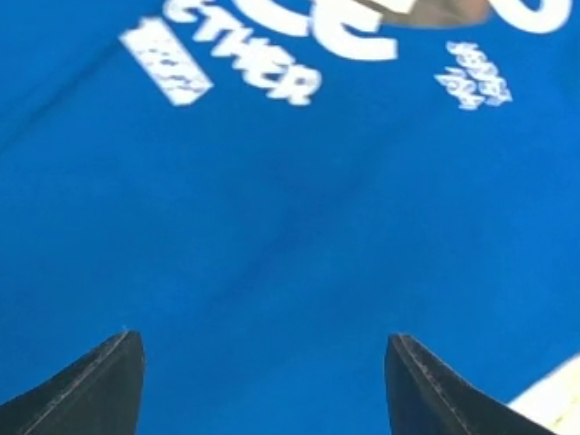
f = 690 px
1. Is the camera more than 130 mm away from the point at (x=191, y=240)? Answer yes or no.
Yes.
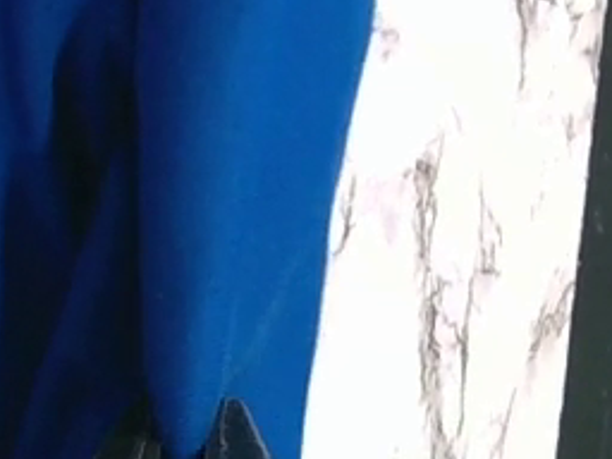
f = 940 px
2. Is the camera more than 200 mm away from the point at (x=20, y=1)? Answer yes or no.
No.
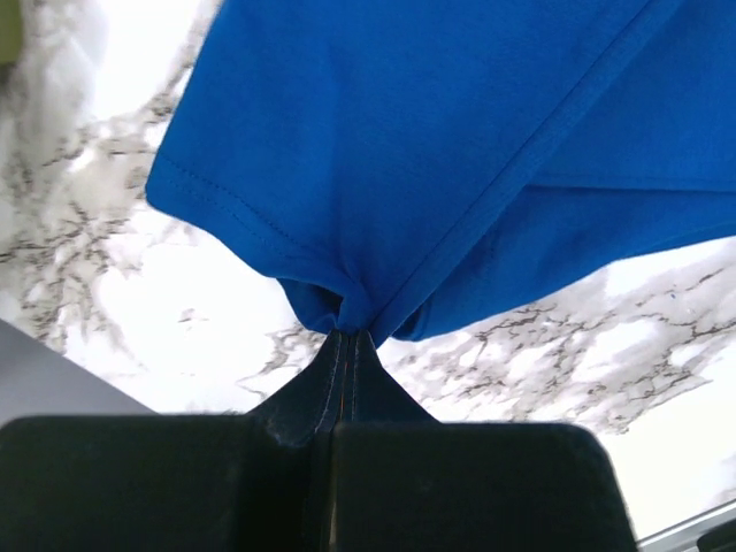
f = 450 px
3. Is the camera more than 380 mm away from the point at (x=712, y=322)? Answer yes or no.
No.
